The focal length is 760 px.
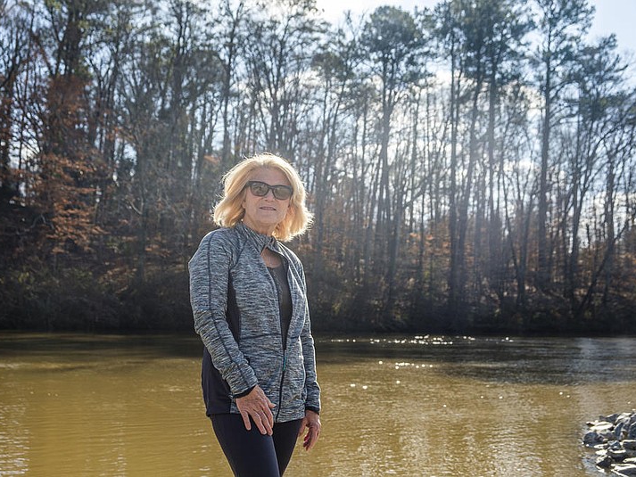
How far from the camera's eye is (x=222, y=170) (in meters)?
26.8

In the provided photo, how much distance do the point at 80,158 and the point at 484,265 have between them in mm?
16222

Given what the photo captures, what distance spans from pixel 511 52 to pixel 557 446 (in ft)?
82.9

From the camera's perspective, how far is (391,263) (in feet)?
95.4

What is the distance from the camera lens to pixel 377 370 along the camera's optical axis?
12.8 metres

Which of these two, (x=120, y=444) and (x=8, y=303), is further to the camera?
(x=8, y=303)

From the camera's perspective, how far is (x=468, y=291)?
29007mm

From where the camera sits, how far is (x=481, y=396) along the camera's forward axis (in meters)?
10.1

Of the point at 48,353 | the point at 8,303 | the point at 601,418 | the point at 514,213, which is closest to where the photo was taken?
the point at 601,418

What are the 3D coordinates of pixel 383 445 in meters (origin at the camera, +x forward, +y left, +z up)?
(6.72, -0.57, -1.82)

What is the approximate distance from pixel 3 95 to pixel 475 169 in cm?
1973

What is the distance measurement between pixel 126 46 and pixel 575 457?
24088 millimetres

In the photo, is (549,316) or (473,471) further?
(549,316)

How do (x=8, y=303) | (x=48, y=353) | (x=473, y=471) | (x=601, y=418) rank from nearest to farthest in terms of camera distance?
(x=473, y=471)
(x=601, y=418)
(x=48, y=353)
(x=8, y=303)

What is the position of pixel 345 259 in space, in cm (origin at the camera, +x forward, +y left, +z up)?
(2934, -106, -82)

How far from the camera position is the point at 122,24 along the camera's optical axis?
2672 centimetres

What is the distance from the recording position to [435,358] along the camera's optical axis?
15447mm

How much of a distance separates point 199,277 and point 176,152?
25.6 m

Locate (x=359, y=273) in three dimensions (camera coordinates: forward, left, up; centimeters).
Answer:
(2788, -150, -127)

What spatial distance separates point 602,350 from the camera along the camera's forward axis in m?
18.5

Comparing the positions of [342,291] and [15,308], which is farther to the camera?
[342,291]

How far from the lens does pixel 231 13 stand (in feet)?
87.9

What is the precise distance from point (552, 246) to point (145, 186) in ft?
57.0
